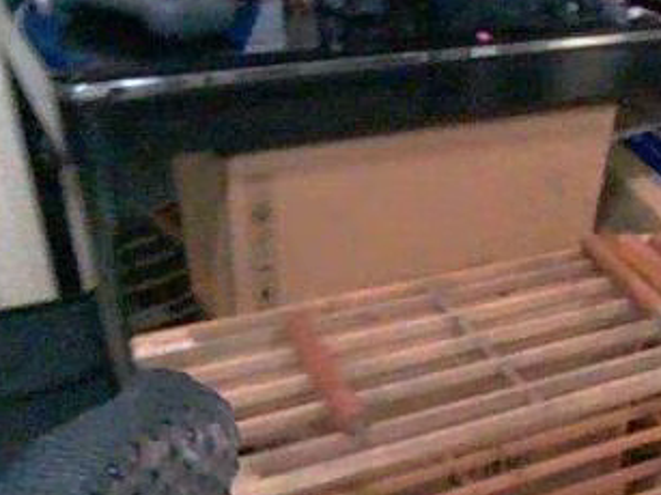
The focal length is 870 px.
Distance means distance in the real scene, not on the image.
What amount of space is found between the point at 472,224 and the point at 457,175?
0.197ft

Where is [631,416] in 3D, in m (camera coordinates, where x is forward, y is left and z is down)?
(0.929, -0.337, 0.190)

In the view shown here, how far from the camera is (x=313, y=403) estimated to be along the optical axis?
699 mm

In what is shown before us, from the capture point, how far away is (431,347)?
0.753m

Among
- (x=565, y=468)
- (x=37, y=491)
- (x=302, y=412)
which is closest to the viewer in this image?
(x=37, y=491)

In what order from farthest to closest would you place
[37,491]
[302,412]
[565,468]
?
1. [565,468]
2. [302,412]
3. [37,491]

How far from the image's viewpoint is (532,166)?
0.908m

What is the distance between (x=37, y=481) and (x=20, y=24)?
0.879 m

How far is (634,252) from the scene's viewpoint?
85.2cm

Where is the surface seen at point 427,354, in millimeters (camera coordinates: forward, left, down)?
(748, -84, 93)

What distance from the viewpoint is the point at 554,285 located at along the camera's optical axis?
860 millimetres

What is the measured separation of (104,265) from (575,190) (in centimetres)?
49.2

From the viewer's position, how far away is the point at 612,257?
0.852 meters

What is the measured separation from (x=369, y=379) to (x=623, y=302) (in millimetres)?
267

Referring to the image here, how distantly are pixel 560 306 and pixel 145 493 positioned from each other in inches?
30.68

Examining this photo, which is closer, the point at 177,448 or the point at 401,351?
the point at 177,448

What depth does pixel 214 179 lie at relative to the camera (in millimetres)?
814

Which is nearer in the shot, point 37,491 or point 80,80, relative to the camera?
point 37,491

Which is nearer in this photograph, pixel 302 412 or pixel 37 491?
pixel 37 491

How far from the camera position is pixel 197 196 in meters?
0.833

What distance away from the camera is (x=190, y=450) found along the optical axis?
90 mm

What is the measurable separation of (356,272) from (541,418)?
279 mm

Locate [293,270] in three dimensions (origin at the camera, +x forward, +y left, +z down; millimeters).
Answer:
(854, 34, 24)
